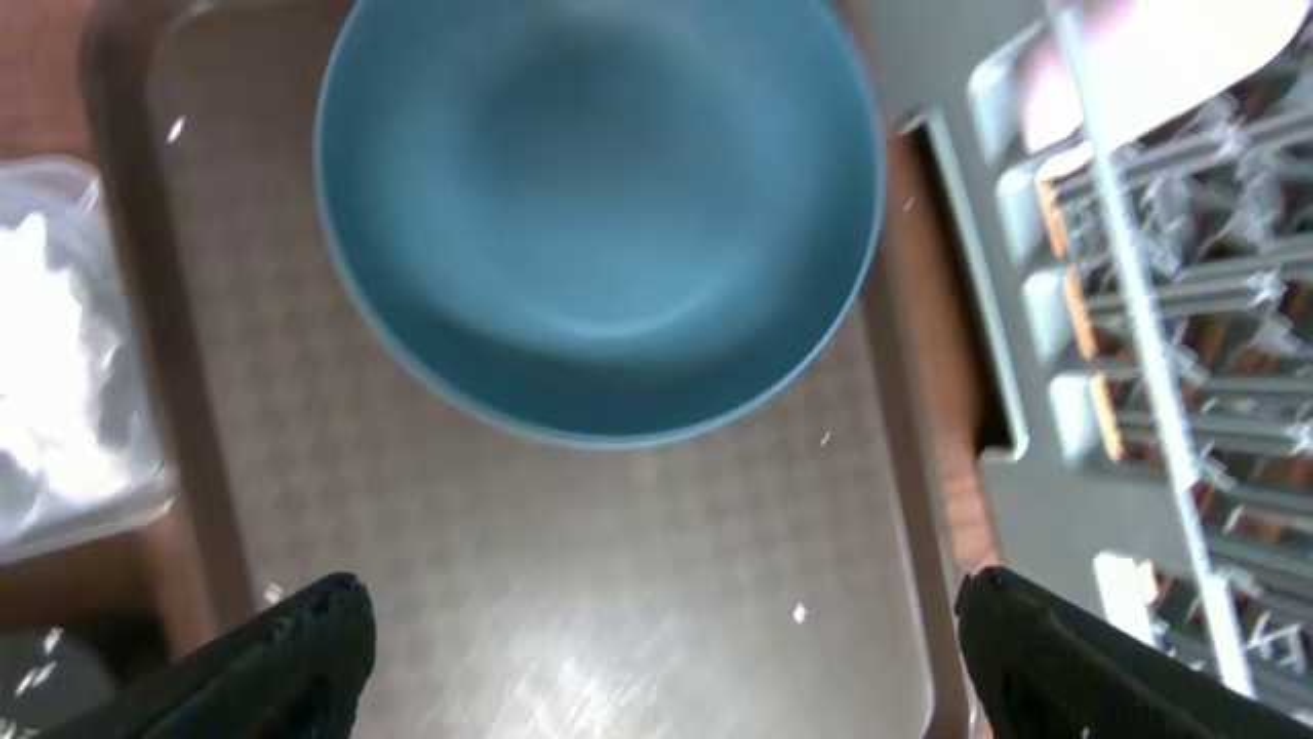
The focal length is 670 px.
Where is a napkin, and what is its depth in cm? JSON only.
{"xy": [50, 370], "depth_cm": 22.6}
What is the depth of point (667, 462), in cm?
28.8
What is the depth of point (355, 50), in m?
0.23
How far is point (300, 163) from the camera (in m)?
0.27
